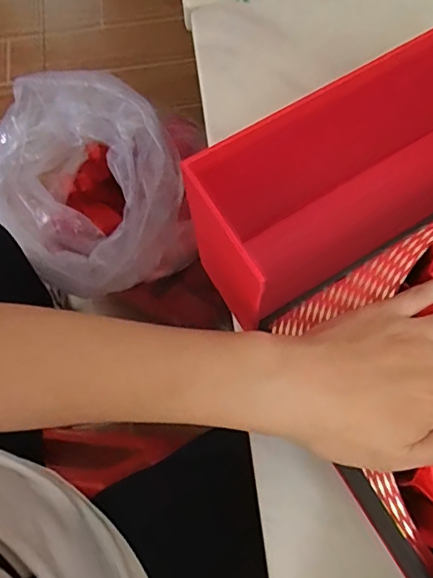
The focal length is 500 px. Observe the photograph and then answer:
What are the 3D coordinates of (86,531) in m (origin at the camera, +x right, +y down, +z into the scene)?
(-0.110, 0.204, 0.441)

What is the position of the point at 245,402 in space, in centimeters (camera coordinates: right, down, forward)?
(1.5, 5.5, 25.0)

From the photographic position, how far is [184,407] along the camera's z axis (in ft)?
0.828

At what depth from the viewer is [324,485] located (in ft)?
1.090

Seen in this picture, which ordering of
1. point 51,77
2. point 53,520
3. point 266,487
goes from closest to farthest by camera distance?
point 266,487 → point 53,520 → point 51,77

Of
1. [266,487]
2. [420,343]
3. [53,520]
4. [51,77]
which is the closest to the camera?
[420,343]

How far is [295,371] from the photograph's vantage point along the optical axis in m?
0.249

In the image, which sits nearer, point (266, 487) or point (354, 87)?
point (354, 87)

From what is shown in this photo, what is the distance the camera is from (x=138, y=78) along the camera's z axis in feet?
4.418

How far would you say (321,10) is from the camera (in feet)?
1.462

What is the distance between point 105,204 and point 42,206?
210 millimetres

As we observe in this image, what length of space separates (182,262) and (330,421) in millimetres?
661

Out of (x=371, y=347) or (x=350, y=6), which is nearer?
(x=371, y=347)

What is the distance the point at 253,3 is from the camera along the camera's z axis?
45.2 centimetres

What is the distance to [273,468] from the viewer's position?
13.24 inches

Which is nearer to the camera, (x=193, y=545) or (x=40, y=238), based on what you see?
(x=193, y=545)

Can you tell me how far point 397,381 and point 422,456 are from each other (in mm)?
39

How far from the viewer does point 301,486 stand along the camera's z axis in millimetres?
334

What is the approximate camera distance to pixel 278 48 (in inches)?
17.23

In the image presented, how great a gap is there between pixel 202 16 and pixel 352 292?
12.22 inches

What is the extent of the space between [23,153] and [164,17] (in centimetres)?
67.4

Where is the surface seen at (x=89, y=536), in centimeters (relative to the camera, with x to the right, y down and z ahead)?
(-10.6, 20.7, 43.9)

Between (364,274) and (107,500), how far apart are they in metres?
0.414
